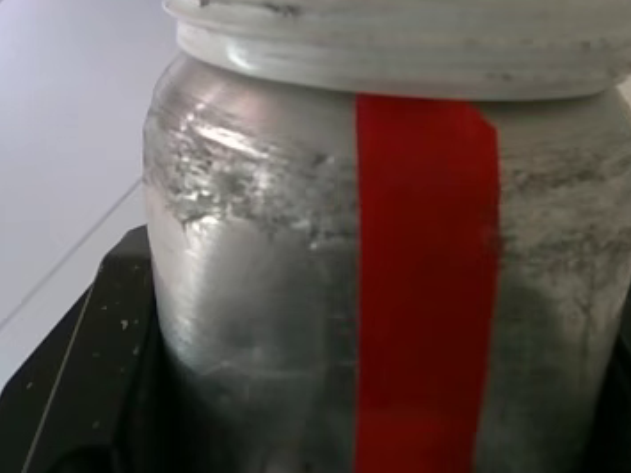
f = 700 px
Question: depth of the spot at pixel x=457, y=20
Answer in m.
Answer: 0.053 m.

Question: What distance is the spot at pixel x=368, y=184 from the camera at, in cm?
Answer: 5.4 cm.

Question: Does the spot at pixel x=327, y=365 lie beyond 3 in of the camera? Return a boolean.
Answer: False

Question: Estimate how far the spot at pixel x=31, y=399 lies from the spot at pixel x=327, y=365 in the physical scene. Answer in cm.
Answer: 2.6 cm.

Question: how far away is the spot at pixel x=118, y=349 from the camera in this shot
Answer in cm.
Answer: 6.4 cm.

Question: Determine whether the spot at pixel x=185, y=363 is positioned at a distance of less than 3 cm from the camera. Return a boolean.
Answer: False

